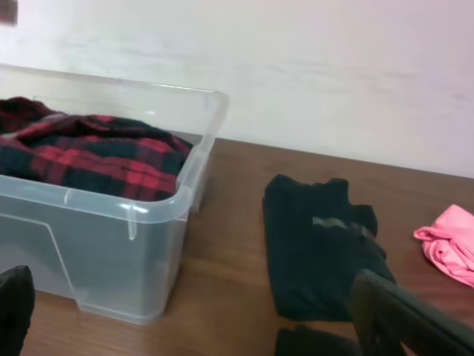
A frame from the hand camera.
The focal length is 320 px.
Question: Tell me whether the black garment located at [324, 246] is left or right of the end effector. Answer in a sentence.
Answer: To reach the black garment located at [324, 246], the hand has to go right.

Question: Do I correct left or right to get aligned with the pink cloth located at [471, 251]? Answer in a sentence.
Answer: To line up with the pink cloth located at [471, 251], the gripper must shift right.

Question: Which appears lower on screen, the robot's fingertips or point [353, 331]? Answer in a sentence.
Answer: Point [353, 331] is lower in the image.

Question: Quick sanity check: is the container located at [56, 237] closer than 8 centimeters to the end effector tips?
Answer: No

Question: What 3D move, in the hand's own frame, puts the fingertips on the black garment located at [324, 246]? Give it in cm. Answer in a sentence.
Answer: In the end effector's own frame, reaching the black garment located at [324, 246] takes a move of 13.2 centimeters right, 12.6 centimeters down and 19.2 centimeters forward.

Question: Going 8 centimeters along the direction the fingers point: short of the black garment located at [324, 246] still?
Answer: Yes

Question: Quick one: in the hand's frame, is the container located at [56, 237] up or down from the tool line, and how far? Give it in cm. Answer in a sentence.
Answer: The TCP, moving up or down in the tool frame to center on the container located at [56, 237], needs to go 6.3 centimeters down.

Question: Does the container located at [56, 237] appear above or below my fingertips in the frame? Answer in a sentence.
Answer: The container located at [56, 237] appears above the fingertips in the frame.

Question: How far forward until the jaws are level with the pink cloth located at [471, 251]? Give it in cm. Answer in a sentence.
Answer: The fingertips would draw level with the pink cloth located at [471, 251] after a forward move of 19.9 centimeters.

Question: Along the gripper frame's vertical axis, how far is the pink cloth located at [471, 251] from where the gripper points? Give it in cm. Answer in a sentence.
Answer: The up/down offset of the pink cloth located at [471, 251] from the tool axis, in the gripper frame, is 13.7 centimeters down.

